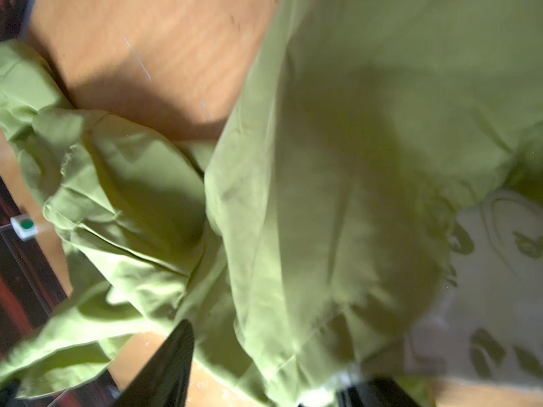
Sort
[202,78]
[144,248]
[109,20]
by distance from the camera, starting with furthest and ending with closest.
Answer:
[109,20] → [202,78] → [144,248]

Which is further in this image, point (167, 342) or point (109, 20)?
point (109, 20)

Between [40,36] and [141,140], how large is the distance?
27.3 cm

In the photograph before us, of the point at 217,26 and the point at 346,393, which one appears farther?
the point at 217,26

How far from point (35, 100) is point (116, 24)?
0.175 meters

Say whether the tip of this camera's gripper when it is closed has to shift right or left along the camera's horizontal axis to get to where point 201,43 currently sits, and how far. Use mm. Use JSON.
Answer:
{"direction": "left", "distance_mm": 55}

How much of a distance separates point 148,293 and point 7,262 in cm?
73.0

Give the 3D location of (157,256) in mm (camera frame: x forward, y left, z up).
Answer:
(176, 91, -40)

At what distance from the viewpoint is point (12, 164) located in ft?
1.586

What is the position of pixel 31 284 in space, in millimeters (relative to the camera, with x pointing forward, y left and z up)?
(600, 678, -214)

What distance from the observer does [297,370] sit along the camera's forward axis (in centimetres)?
7.3

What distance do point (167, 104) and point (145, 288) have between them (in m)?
0.172

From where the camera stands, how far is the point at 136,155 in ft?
0.638

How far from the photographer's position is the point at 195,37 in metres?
0.196

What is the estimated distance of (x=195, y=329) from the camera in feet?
0.541

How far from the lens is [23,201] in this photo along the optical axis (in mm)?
528

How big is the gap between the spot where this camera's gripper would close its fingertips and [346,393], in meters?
0.043

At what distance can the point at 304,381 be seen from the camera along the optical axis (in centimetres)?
7.1

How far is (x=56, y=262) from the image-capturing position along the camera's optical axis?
0.556m

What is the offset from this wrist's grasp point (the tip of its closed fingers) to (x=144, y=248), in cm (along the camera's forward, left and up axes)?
(8.1, 9.5, 1.6)

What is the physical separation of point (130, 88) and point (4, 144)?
485 mm

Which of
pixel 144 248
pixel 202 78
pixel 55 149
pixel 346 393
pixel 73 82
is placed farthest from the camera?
pixel 73 82

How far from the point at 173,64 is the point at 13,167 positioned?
0.569 metres

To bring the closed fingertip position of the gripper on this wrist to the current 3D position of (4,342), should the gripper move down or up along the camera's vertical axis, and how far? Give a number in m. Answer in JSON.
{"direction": "down", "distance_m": 0.282}

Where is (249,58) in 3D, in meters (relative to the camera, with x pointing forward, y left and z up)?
(0.182, 0.018, 0.110)

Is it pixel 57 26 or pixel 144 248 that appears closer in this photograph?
pixel 144 248

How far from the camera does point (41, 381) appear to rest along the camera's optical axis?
32.5 centimetres
